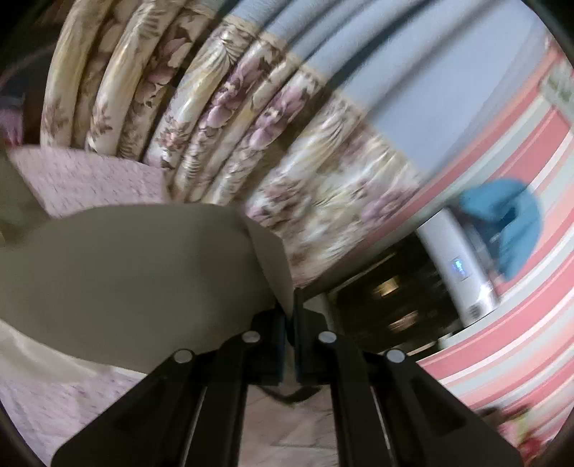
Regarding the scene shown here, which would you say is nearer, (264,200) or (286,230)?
(264,200)

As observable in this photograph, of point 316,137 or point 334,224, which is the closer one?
point 316,137

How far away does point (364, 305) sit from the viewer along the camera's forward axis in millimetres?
661

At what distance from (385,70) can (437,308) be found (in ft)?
2.025

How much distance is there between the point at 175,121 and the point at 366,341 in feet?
2.549

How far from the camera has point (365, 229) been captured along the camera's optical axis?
42.7 cm

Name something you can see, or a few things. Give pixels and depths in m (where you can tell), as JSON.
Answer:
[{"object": "white appliance", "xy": [462, 283], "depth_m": 0.467}, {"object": "grey garment", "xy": [126, 273]}]

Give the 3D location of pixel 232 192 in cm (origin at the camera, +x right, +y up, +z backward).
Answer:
(-9.3, 7.4, -36.4)

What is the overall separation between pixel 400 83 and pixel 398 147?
11.9 centimetres

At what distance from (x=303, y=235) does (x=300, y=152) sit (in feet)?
0.721

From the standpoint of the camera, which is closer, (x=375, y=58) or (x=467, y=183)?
(x=375, y=58)

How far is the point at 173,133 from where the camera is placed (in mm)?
254

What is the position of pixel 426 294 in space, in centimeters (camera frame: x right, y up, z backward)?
(41.1, -17.4, -54.4)

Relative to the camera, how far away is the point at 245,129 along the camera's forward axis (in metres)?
0.290

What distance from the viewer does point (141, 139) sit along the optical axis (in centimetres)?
25.4

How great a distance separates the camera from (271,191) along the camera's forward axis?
344 mm

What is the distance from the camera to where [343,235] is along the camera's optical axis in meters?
0.442

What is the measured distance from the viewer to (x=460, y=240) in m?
0.481
